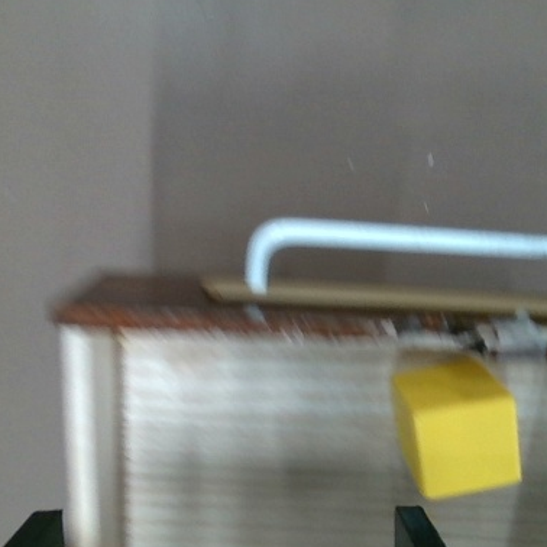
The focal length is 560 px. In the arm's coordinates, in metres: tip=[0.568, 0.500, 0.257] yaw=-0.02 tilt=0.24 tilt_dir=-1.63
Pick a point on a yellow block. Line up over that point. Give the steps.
Yellow block: pixel (459, 427)
Where the gripper would land: (251, 271)
Offset right in the picture ~ 0.101 m
Offset up in the picture ~ -0.028 m
Picture right, in the arm's axes = (cos(yaw), sin(yaw)) = (cos(-0.02), sin(-0.02)) = (1.000, -0.020)
Picture up, in the arm's axes = (-sin(yaw), cos(yaw)) = (0.020, 1.000)
Move = offset right * picture right + offset up * picture up = 0.101 * (1.000, -0.020) + (-0.028) * (0.020, 1.000) = (0.100, -0.030) m
Target = tip + move = (0.568, 0.500) + (0.100, -0.030) = (0.668, 0.470) m
Length of the move = sqrt(0.100**2 + (-0.030)**2) = 0.104 m
Already lined up (within 0.02 m)? 0.104 >= 0.02, so no
